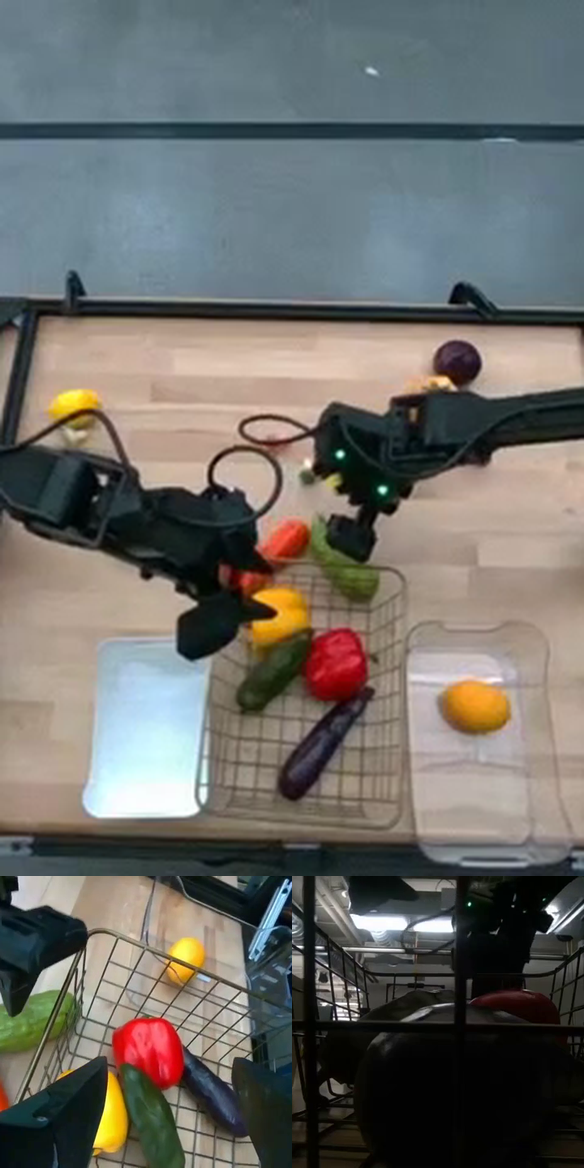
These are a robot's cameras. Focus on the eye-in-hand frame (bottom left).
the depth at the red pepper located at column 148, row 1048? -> The depth is 267 mm.
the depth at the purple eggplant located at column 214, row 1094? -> The depth is 321 mm.
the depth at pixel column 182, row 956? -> The depth is 383 mm.
